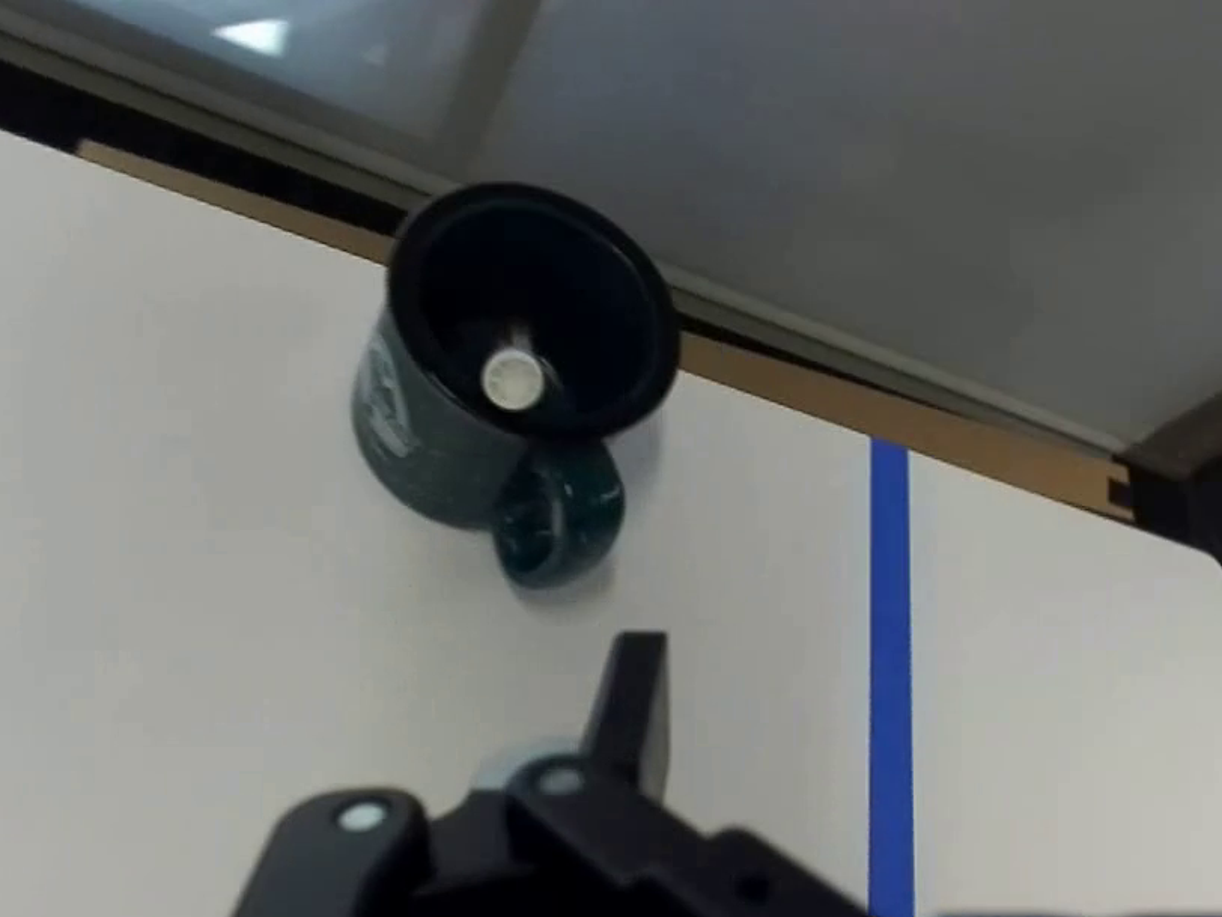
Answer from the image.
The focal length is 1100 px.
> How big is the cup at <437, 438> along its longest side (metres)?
0.130
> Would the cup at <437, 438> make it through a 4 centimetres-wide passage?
nope
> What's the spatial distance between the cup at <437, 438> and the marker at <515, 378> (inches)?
1.8
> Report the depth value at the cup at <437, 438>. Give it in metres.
0.376
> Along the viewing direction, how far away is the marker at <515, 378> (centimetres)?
34.9
